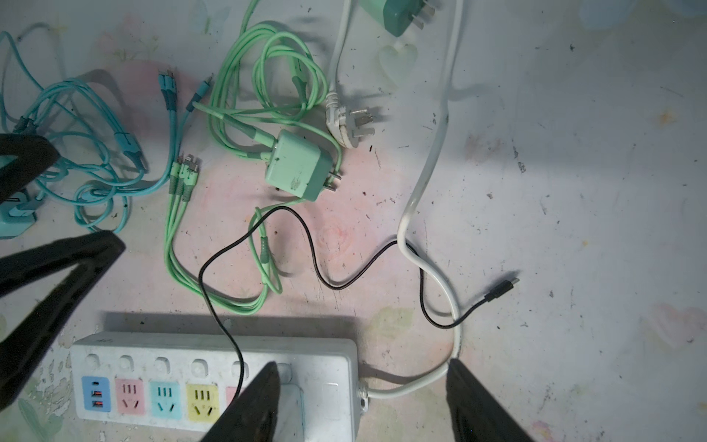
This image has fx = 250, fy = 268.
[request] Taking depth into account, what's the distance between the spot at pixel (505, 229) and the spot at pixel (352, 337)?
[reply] It comes to 0.164 meters.
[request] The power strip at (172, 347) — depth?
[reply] Approximately 0.239 meters.
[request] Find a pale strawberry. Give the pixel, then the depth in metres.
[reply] I can't tell, because I don't see any pale strawberry.
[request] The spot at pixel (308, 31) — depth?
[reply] Roughly 0.232 meters.
